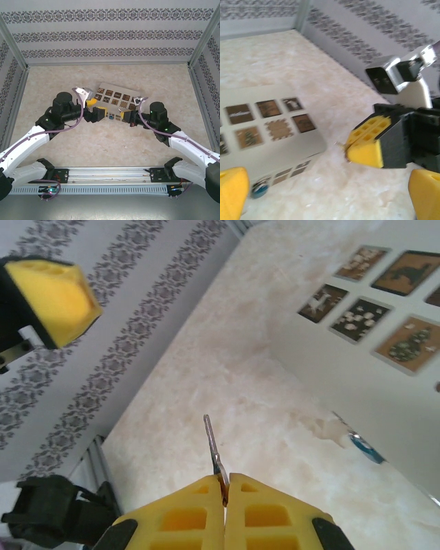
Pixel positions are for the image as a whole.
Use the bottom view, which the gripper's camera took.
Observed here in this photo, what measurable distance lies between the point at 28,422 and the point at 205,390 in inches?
18.49

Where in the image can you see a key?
[214,447]

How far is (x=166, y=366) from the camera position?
25.53 inches

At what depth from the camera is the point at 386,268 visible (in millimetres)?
223

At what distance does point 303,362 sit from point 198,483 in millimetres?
180

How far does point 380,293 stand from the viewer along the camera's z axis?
0.705 ft

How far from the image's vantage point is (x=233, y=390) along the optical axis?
0.423m

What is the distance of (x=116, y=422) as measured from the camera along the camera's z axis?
752 millimetres

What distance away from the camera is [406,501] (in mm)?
207

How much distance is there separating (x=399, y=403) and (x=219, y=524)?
15.2 cm

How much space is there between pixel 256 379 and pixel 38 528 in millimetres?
369

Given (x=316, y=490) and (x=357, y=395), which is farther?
(x=316, y=490)

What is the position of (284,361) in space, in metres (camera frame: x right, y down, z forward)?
(0.060, -0.025, 0.254)

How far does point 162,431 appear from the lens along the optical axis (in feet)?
1.670

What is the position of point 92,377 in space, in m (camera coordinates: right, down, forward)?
(-0.330, -0.028, 0.693)

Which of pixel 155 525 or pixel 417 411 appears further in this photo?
pixel 417 411

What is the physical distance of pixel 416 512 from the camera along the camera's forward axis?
7.84 inches
